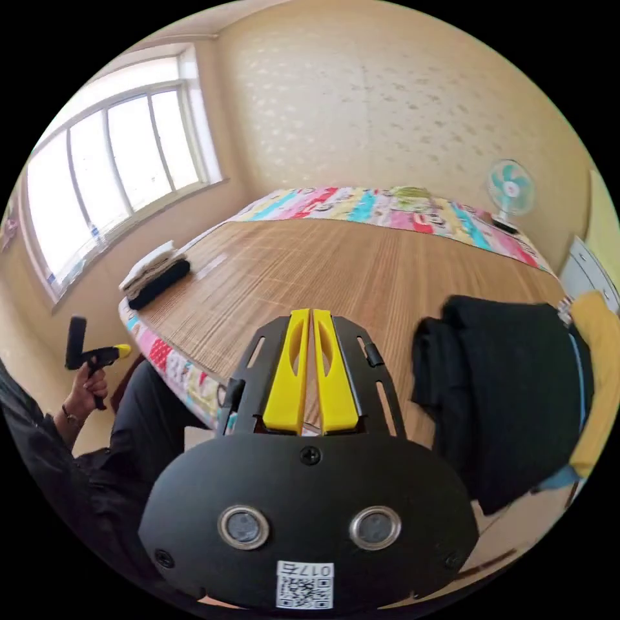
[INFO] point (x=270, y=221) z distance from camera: 1.132 m
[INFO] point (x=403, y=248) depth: 0.709 m
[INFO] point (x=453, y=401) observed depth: 0.214 m
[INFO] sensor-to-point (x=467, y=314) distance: 0.230 m
